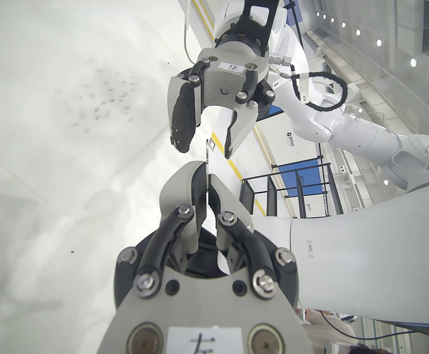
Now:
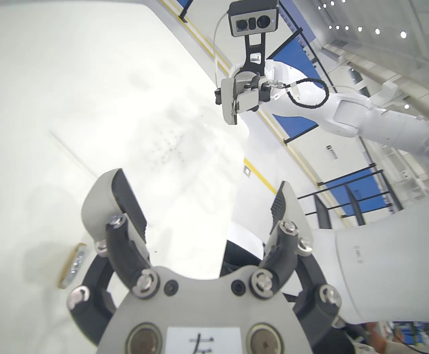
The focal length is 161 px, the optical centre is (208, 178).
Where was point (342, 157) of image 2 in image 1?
[298, 145]
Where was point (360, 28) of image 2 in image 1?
[343, 24]
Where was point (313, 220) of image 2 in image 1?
[263, 198]
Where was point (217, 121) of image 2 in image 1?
hidden
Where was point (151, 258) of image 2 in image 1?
[64, 261]
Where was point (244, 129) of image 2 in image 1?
hidden
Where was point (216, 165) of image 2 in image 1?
hidden
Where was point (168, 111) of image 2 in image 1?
[116, 42]
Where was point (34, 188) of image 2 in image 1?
out of view
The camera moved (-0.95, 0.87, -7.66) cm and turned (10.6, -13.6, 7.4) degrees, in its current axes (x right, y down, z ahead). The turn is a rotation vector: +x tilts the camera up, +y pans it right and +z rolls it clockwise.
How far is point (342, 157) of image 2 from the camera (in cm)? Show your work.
Match in image 1: (298, 145)
Lens distortion: too large to triangulate
Depth by eye: about 346.8 cm
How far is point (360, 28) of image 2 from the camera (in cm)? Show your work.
Match in image 1: (343, 24)
Lens distortion: too large to triangulate
Depth by eye: about 350.2 cm
